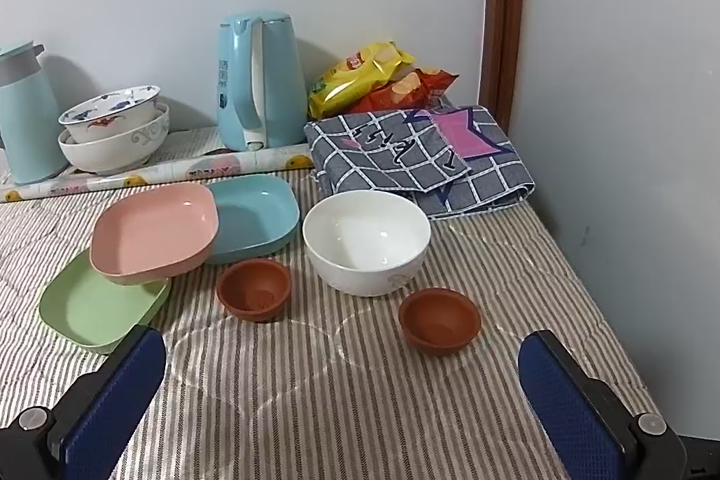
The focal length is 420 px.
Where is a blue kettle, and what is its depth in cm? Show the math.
Pixel: (262, 88)
Edges: (218, 81), (304, 79)
Apparent span = √((304 − 218)² + (81 − 79)²) = 86 px
Real span ≈ 12.8 cm
Depth = focal length × real span ÷ apparent span = 420 × 12.8 ÷ 86 = 62.5 cm
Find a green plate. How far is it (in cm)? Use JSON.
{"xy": [91, 310], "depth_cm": 38.3}
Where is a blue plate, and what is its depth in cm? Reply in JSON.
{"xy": [258, 208], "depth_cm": 51.5}
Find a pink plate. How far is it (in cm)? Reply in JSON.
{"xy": [160, 233], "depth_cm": 43.6}
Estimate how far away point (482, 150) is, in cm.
54.2
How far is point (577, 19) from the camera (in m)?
0.498
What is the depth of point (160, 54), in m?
0.658
